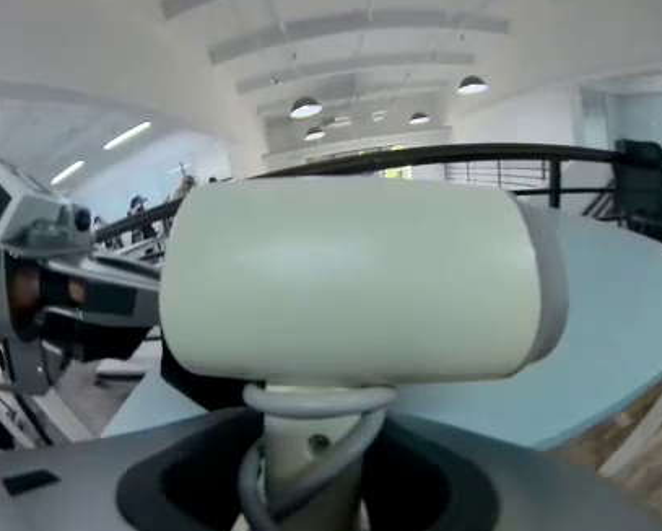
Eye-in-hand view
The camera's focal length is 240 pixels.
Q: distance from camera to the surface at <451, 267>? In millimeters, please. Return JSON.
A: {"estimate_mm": 66}
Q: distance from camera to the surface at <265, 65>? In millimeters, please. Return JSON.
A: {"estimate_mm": 4066}
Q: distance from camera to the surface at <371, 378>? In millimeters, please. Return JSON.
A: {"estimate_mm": 74}
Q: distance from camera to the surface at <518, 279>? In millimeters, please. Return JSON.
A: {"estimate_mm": 67}
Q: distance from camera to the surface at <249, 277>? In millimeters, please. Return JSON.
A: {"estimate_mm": 64}
